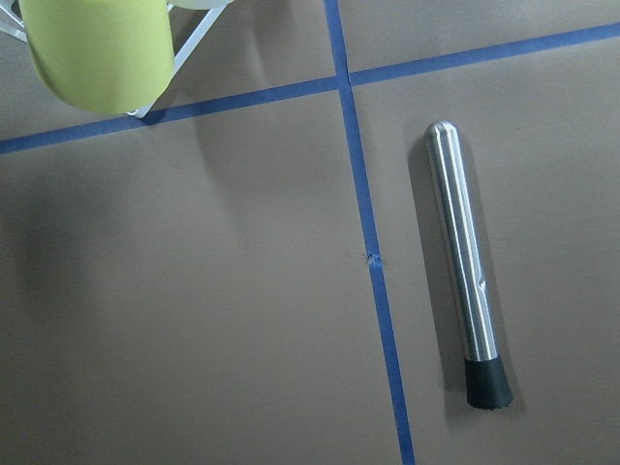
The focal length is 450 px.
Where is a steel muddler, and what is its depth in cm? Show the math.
Location: (466, 261)
Edges: (446, 122), (491, 409)
Size in the image = √((491 − 446)² + (409 − 122)²) = 291 px
True size ≈ 20.6 cm
Depth = focal length × true size / size in the image = 450 × 20.6 / 291 = 31.9 cm
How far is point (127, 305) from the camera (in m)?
0.35
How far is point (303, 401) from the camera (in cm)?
34.9
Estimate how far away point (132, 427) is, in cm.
35.5
